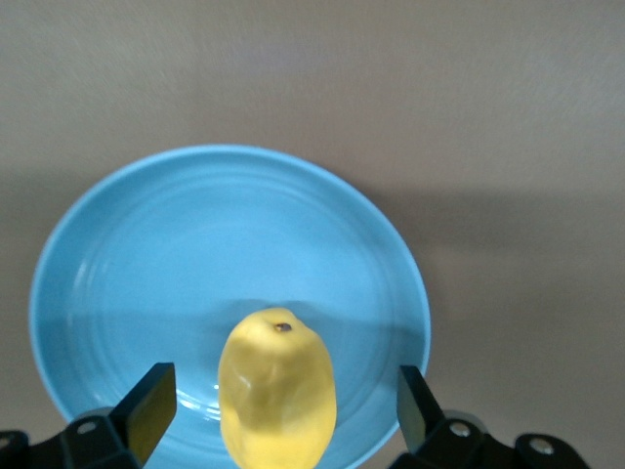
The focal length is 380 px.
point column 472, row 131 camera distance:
7 inches
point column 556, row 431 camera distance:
9 inches
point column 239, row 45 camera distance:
7 inches
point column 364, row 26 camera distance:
7 inches
